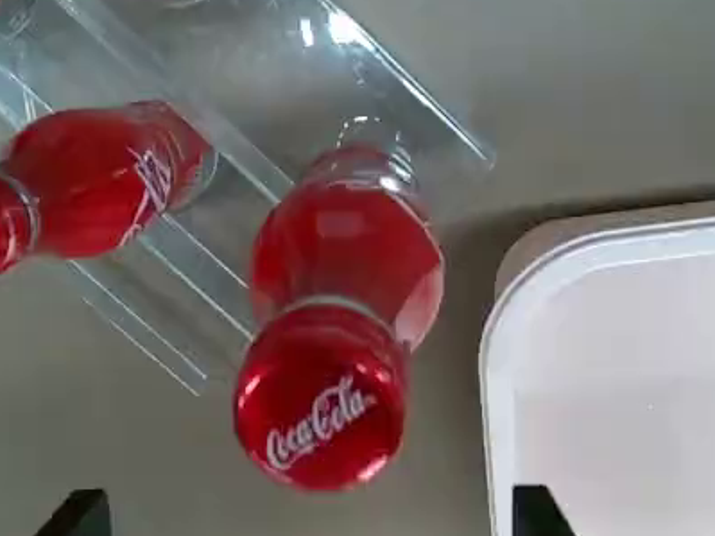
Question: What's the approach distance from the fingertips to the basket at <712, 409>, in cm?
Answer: 29.1

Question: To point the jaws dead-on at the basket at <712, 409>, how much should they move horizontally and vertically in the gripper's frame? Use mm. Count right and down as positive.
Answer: +242, +85

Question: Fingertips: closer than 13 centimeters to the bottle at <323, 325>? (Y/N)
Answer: Y

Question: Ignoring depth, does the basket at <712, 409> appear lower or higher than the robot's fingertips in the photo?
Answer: higher

